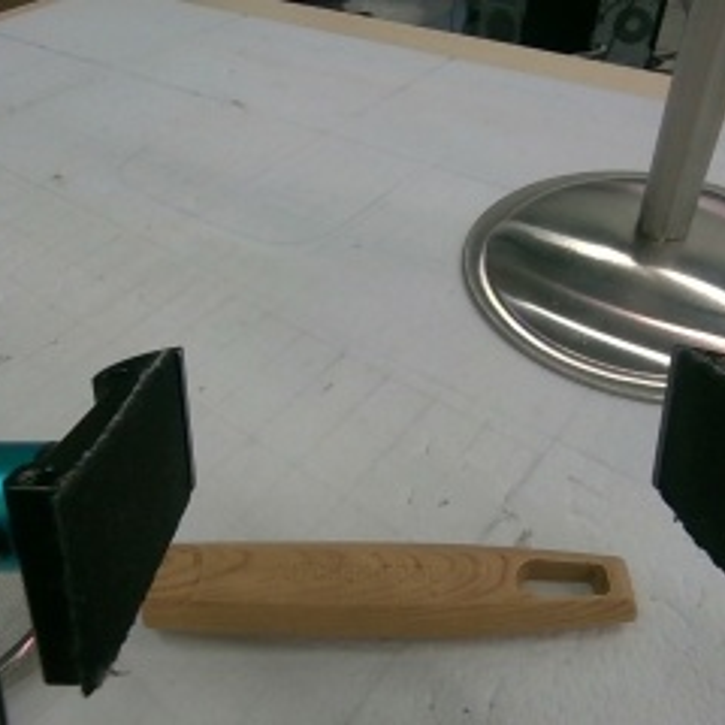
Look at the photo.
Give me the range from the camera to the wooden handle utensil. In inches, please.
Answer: 6
